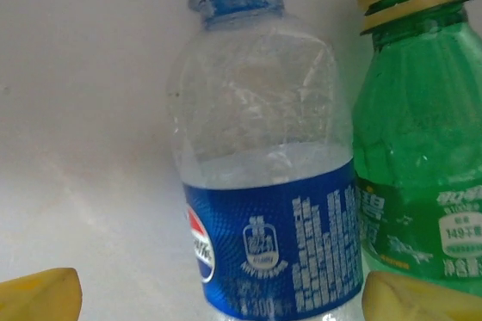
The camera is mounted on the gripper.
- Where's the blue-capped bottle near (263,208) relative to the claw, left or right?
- Right, that's it.
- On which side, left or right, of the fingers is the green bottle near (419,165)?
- Going by the photo, right.
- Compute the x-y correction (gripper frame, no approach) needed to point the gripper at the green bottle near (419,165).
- It's 5.5 centimetres right and 2.9 centimetres up.
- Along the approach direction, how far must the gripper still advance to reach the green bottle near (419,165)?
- Approximately 1.7 centimetres.
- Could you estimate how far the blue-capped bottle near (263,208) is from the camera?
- 8.8 centimetres from the camera.
